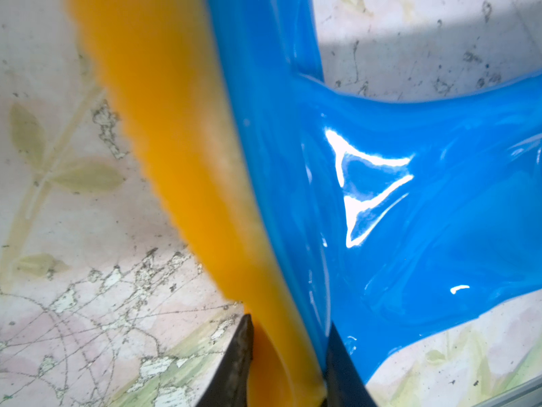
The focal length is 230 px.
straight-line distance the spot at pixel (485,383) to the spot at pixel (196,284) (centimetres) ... 30.5
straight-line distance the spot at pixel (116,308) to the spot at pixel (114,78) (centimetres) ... 11.2
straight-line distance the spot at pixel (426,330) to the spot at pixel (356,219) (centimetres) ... 13.5
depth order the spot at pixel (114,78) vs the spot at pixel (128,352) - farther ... spot at pixel (128,352)
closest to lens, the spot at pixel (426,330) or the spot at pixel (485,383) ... spot at pixel (426,330)
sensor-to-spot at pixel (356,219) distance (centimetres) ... 13.3
